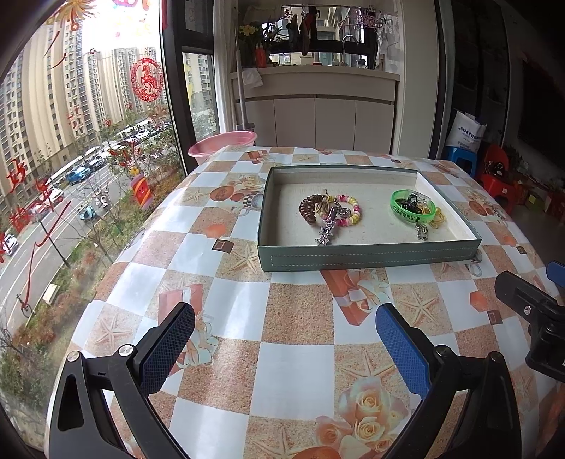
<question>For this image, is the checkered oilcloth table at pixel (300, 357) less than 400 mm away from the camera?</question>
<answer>yep</answer>
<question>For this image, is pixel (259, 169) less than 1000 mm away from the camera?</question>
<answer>yep</answer>
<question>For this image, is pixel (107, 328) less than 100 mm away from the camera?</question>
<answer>nope</answer>
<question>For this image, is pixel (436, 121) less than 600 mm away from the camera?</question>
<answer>nope</answer>
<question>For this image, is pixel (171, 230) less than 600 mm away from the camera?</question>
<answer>yep</answer>
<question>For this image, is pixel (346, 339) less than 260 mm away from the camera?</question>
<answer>yep</answer>
